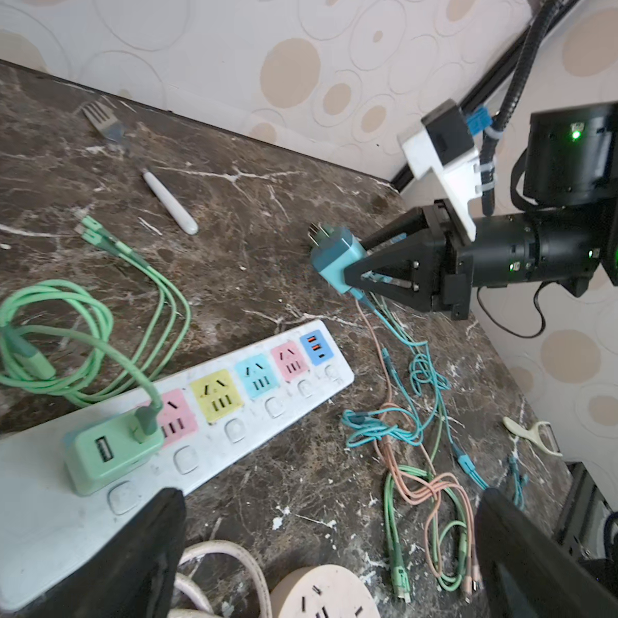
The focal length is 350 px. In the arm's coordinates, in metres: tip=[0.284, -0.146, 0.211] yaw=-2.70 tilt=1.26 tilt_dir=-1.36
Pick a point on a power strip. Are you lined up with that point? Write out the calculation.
Power strip: pixel (242, 395)
Going straight down, the gripper lands at: (141, 584)
Error right in the image ≈ 0.034 m
Error up in the image ≈ 0.120 m
Image right, in the arm's axes = (cos(yaw), sin(yaw)) = (cos(-2.70), sin(-2.70)) = (-0.904, -0.427)
Image up, in the arm's axes = (-sin(yaw), cos(yaw)) = (0.427, -0.904)
Move = error right × image right + error up × image up = 0.034 × (-0.904, -0.427) + 0.120 × (0.427, -0.904) = (0.021, -0.123) m
Target = tip + move = (0.284, -0.146) + (0.021, -0.123) = (0.305, -0.269) m
Length of the move = √(0.021² + (-0.123)²) = 0.125 m
Lined up (within 0.02 m)? 0.125 ≥ 0.02, so no
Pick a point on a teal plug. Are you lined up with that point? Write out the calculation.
Teal plug: pixel (339, 250)
Going straight down, the gripper lands at: (141, 584)
Error right in the image ≈ 0.063 m
Error up in the image ≈ 0.213 m
Image right, in the arm's axes = (cos(yaw), sin(yaw)) = (cos(-2.70), sin(-2.70)) = (-0.904, -0.427)
Image up, in the arm's axes = (-sin(yaw), cos(yaw)) = (0.427, -0.904)
Move = error right × image right + error up × image up = 0.063 × (-0.904, -0.427) + 0.213 × (0.427, -0.904) = (0.034, -0.219) m
Target = tip + move = (0.284, -0.146) + (0.034, -0.219) = (0.318, -0.365) m
Length of the move = √(0.034² + (-0.219)²) = 0.222 m
Lined up (within 0.02 m)? 0.222 ≥ 0.02, so no
